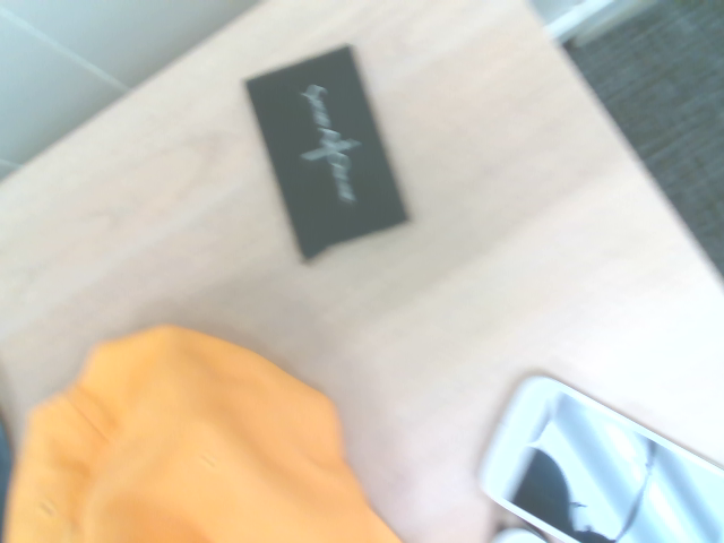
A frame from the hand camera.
| the black card at pixel (326, 152) z distance from camera (millimetres) | 357 |
| lens-to-point (391, 460) distance (millimetres) | 349 |
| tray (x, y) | No tray in this image |
